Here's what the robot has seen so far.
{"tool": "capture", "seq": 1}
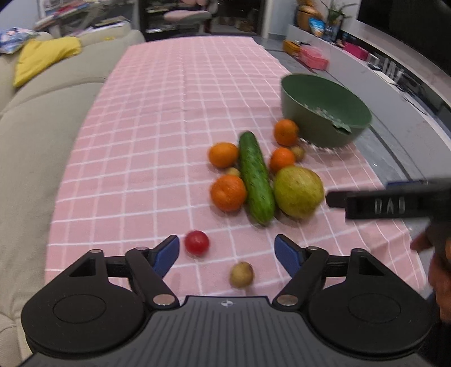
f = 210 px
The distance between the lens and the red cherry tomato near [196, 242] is 223mm.
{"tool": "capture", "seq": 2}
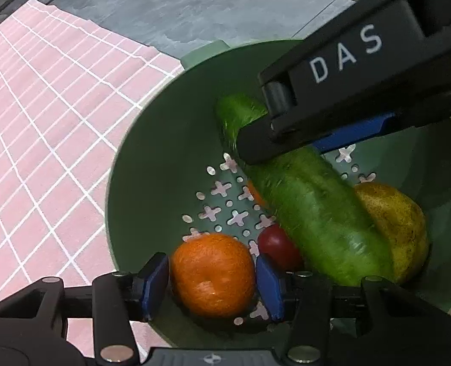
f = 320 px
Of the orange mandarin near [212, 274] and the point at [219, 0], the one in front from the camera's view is the orange mandarin near [212, 274].
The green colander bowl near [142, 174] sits 179mm from the camera.
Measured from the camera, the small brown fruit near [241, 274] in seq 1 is 202mm away.
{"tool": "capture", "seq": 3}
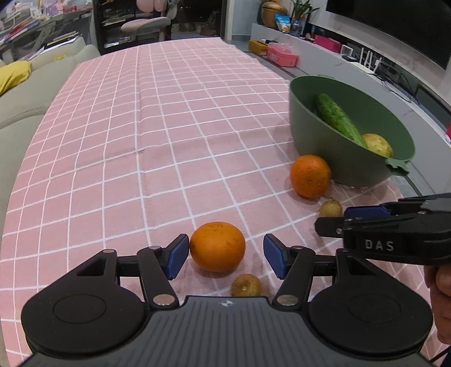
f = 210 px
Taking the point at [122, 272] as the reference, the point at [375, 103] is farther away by 176mm.
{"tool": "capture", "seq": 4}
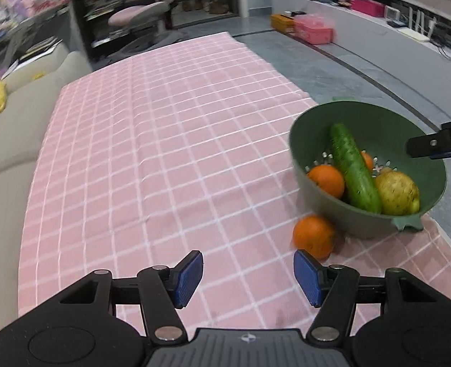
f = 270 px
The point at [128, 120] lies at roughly 508mm from the camera.
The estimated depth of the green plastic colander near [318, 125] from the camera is 332mm.
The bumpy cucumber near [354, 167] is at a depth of 261mm.
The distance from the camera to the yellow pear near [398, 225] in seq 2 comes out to 137mm.
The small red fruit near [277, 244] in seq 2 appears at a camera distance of 182mm.
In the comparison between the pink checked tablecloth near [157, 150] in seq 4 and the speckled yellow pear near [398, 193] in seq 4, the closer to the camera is the speckled yellow pear.
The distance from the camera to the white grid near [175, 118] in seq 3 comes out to 306mm.
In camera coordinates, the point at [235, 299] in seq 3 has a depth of 61mm.
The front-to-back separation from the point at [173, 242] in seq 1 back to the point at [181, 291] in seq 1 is 82mm.
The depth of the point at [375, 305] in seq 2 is 77mm.
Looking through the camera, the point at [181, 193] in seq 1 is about 286mm away.
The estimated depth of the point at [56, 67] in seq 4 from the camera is 1019mm.
